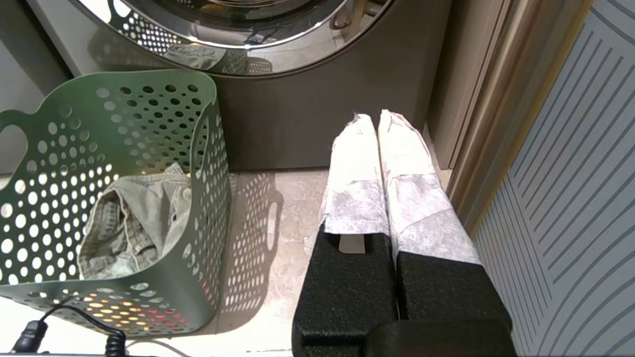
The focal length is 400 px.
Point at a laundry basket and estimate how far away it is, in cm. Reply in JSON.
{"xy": [121, 123], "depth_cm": 73.0}
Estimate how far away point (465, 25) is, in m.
0.67
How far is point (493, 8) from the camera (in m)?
0.60
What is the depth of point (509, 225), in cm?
43.1
